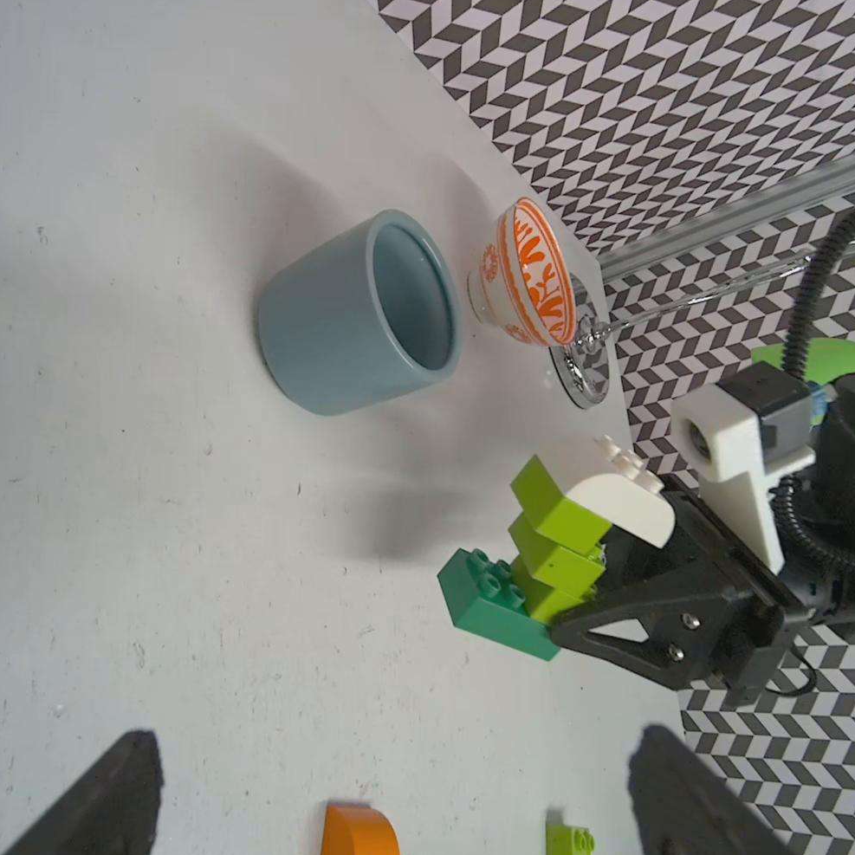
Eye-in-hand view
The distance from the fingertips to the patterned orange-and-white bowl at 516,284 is 38.2 centimetres.
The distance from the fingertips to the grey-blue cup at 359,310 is 17.5 centimetres.
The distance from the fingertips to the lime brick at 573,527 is 19.3 centimetres.
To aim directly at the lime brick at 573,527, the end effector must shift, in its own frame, down.
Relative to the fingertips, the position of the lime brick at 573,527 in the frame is higher.
